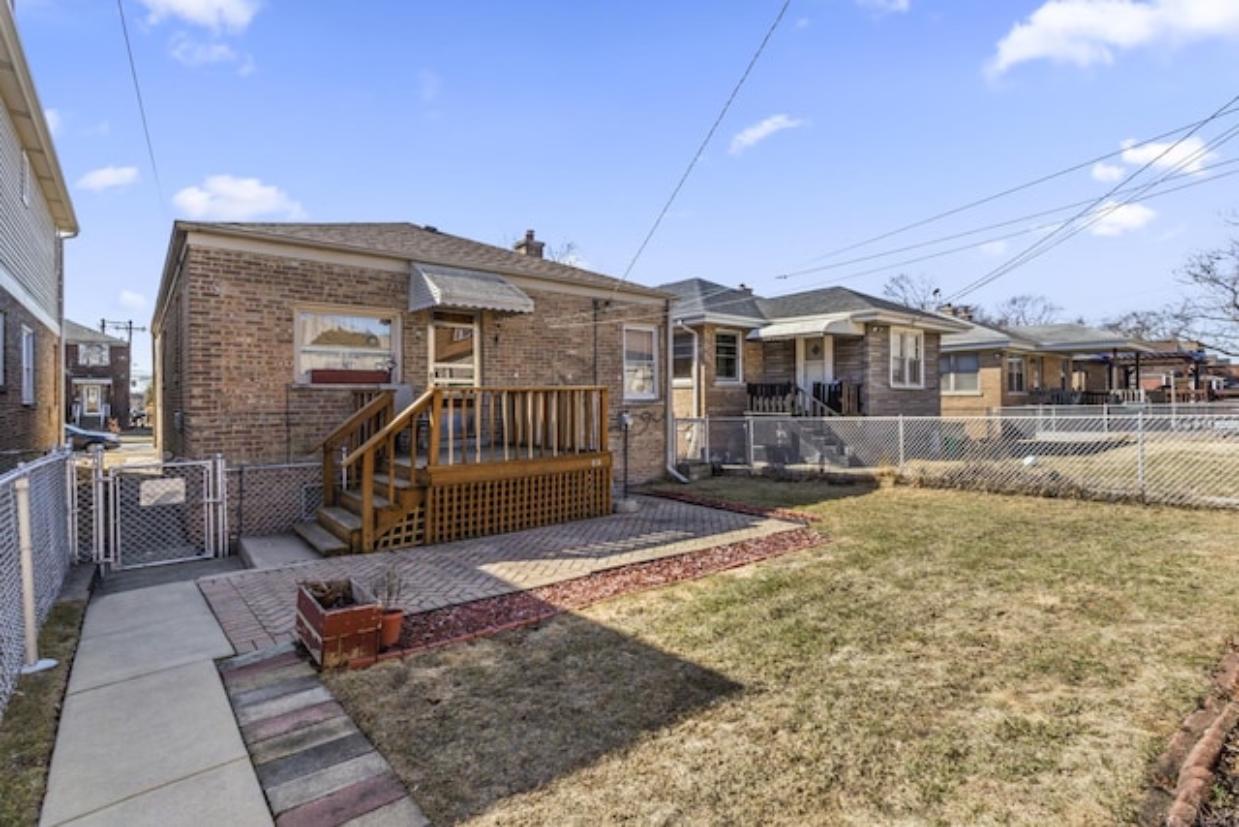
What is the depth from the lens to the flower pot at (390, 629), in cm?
411.3
